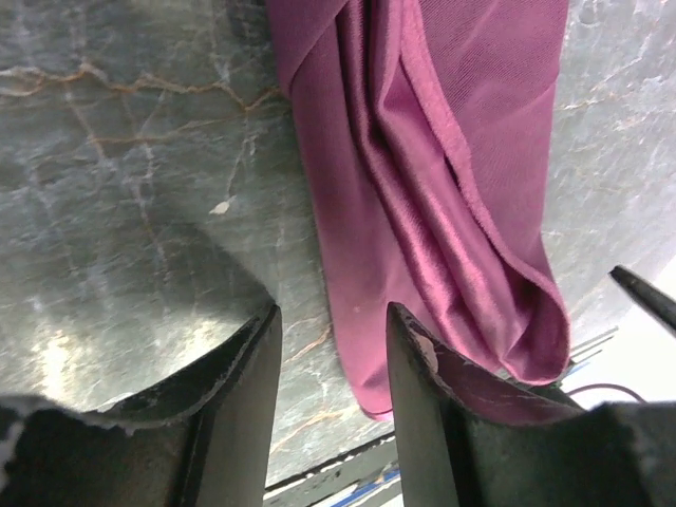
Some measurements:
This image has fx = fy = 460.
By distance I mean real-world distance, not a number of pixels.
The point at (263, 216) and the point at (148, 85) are 4.6 centimetres apart.
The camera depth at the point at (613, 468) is 3.2 centimetres.
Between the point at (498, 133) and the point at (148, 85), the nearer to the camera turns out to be the point at (148, 85).
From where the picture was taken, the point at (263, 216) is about 12.3 centimetres away.
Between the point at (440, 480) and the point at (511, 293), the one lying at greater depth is the point at (511, 293).
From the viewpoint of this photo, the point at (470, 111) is 13.2 centimetres away.
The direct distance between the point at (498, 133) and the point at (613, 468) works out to 12.8 centimetres.
